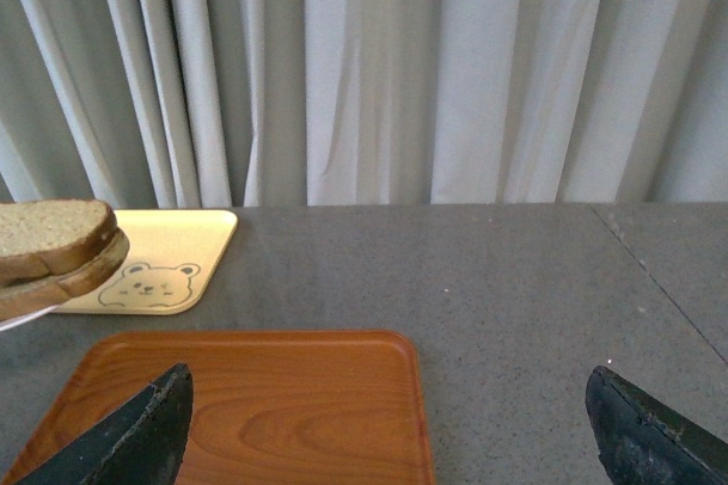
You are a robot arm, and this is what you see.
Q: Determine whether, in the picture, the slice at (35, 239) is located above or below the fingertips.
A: In the picture, the slice at (35, 239) is above the fingertips.
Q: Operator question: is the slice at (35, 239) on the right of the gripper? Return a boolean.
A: False
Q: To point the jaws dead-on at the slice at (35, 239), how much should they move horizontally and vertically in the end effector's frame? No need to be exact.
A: The gripper should go 10 in left and 4 in down.
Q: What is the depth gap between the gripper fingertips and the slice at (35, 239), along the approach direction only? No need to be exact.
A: The slice at (35, 239) is 10 in ahead.
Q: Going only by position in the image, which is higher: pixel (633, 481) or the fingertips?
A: The fingertips are higher in the image.
